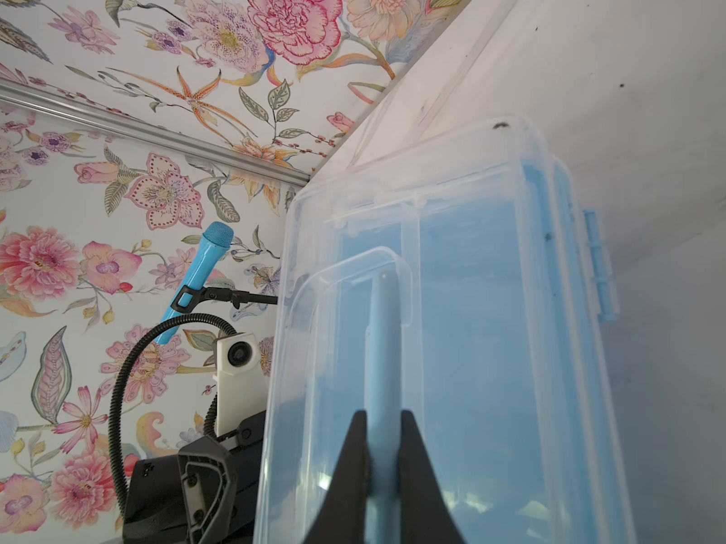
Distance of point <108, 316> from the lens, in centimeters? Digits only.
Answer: 66.3
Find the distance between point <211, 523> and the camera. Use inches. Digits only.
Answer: 8.4
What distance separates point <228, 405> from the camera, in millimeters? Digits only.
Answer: 293
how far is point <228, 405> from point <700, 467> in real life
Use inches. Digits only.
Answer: 12.6
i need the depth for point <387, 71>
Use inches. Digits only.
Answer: 18.8
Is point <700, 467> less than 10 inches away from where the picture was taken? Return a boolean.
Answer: true
